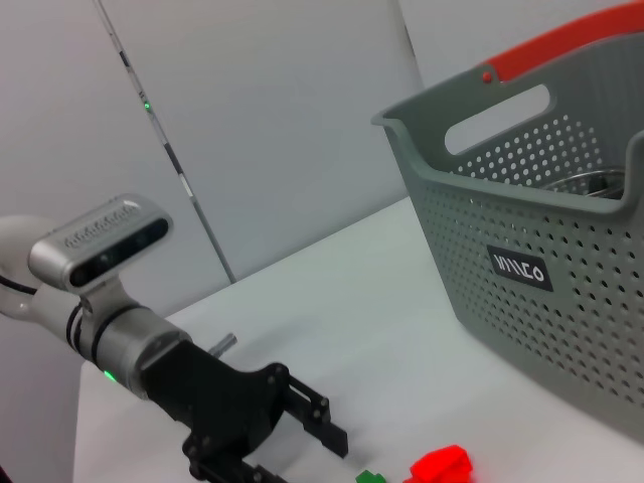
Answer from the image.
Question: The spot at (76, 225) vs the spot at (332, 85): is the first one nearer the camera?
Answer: Yes.

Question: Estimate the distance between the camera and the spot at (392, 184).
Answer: 0.941 m.

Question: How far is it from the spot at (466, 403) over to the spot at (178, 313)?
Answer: 0.521 m.

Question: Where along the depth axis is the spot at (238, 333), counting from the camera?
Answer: 0.712 m.

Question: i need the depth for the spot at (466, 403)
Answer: 0.439 m.

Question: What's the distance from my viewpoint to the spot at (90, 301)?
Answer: 0.448 m.

